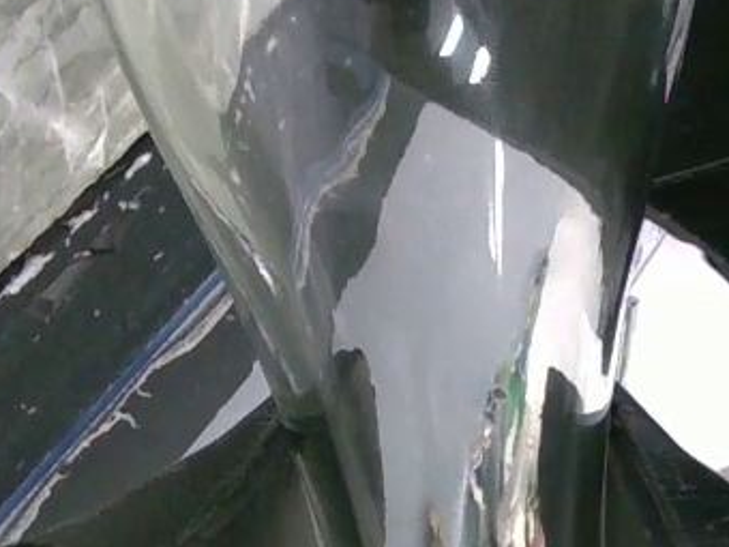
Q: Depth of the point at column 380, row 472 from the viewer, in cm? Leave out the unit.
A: 10.9
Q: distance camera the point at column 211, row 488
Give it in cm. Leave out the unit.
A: 9.5
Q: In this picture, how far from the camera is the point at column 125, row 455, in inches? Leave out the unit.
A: 12.4
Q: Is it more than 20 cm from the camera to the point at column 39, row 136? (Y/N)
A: Y
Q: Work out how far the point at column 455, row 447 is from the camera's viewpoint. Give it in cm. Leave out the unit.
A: 10.9
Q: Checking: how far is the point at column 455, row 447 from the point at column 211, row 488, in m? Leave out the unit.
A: 0.029
